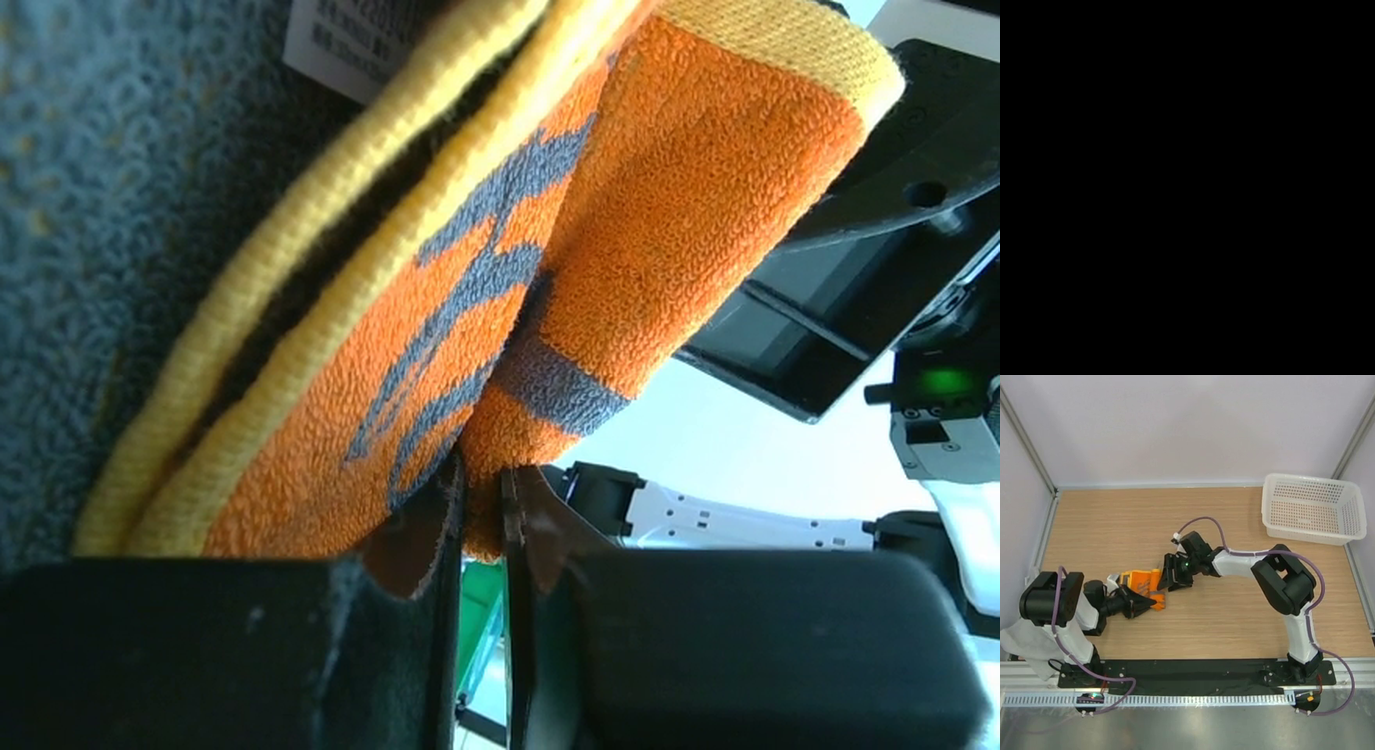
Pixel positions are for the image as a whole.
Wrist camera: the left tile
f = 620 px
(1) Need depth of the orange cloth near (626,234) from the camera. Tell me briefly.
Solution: The orange cloth near (626,234) sits 4.6 inches from the camera.
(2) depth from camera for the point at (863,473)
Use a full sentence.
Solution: Looking through the camera, the point at (863,473) is about 33.1 inches away.
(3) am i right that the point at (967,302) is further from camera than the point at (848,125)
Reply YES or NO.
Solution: YES
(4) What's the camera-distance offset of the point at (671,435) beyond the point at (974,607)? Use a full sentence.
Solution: Depth-wise, the point at (671,435) exceeds the point at (974,607) by 19.0 inches.
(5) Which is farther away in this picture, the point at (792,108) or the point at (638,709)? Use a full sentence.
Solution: Of the point at (792,108) and the point at (638,709), the one sitting further away is the point at (792,108).
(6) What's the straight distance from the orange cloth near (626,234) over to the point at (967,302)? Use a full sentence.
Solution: The distance separating the orange cloth near (626,234) and the point at (967,302) is roughly 7.6 inches.
